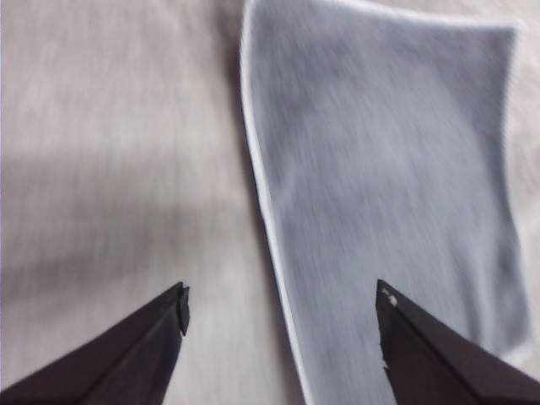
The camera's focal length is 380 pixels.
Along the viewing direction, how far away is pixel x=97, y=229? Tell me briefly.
Roughly 15.2 centimetres.
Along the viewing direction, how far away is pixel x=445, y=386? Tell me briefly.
Roughly 8.0 centimetres.
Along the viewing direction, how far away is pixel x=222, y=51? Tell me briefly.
Roughly 19.4 centimetres.
